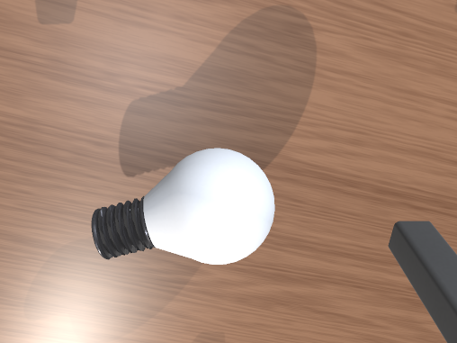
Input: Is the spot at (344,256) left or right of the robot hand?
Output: Right, judging by the image.
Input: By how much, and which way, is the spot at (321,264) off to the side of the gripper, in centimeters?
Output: 5.0 centimeters to the right, approximately.
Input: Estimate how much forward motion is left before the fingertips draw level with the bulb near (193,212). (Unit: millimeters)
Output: Approx. 6 millimeters.
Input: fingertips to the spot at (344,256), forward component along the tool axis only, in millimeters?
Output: Something like 37 millimeters.
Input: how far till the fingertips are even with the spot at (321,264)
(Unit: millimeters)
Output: 36 millimeters from the fingertips.
